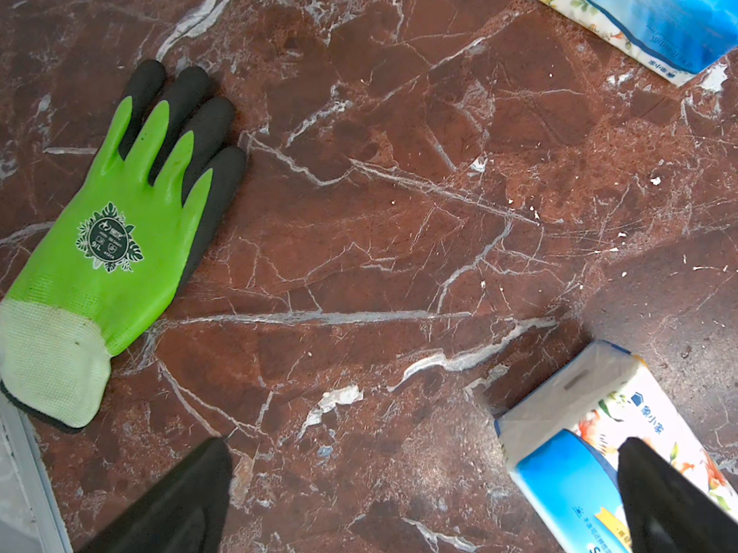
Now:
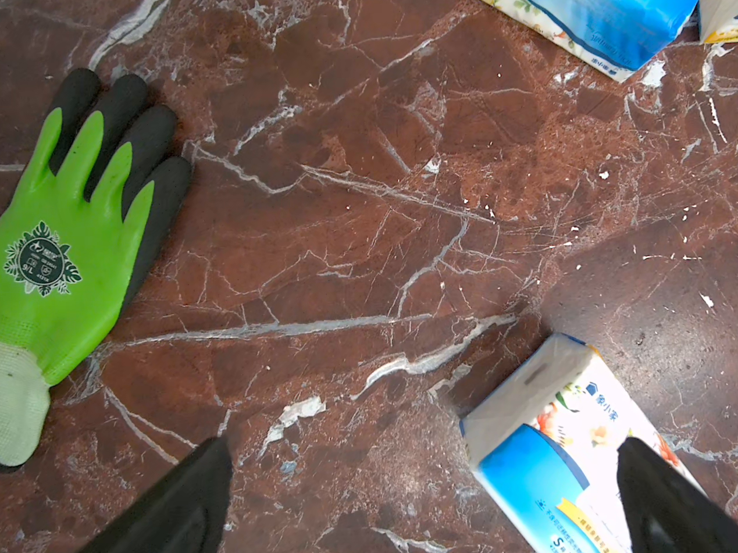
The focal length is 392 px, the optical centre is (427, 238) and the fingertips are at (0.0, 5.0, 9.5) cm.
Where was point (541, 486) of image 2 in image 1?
[579, 493]
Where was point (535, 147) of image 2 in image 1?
[585, 149]
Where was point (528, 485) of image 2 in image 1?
[566, 490]
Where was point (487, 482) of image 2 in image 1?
[524, 484]
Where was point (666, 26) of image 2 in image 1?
[735, 28]
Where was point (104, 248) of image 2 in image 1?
[164, 230]
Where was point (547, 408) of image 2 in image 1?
[589, 415]
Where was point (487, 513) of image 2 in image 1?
[517, 515]
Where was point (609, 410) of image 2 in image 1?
[654, 423]
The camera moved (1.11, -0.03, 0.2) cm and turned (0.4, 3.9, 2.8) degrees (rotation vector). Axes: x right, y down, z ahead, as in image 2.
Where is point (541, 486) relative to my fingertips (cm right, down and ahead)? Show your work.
Match in image 1: (579, 493)
Lens distortion: small
With the camera's turn undone = (579, 493) rotated by (-0.4, -3.9, -2.8) degrees = (562, 484)
Disparity in x = 562 - 541 = 21 px
Pixels from centre = 562 - 427 = 135 px
Depth = (focal length × move right - pixels from centre × move ahead) / disparity = (392 × 1.11 - 135 × 0.2) / 21 = (435.12 - 27) / 21 = 408.12 / 21 = 19.4 cm
Right of the camera ≈ 5.6 cm
Down from the camera ≈ 11.5 cm
Offset = (right, down, depth) - fingertips = (5.6, 11.5, 19.4) - (0.0, 5.0, 9.5) = (5.6, 6.5, 9.9) cm
Would closing now pinch that exact spot? no
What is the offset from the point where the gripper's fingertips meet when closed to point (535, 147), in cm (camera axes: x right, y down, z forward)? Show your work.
Match in image 1: (585, 149)
Lens distortion: small
With the camera's turn undone = (585, 149) rotated by (-0.4, -3.9, -2.8) degrees = (550, 147)
Disparity in x = 550 - 535 = 15 px
Pixels from centre = 550 - 427 = 123 px
Depth = (focal length × move right - pixels from centre × move ahead) / disparity = (392 × 1.11 - 123 × 0.2) / 15 = (435.12 - 24.6) / 15 = 410.52 / 15 = 27.4 cm
Right of the camera ≈ 7.6 cm
Down from the camera ≈ -5.9 cm
Offset = (right, down, depth) - fingertips = (7.6, -5.9, 27.4) - (0.0, 5.0, 9.5) = (7.6, -10.9, 17.9) cm
Would closing now pinch that exact spot? no
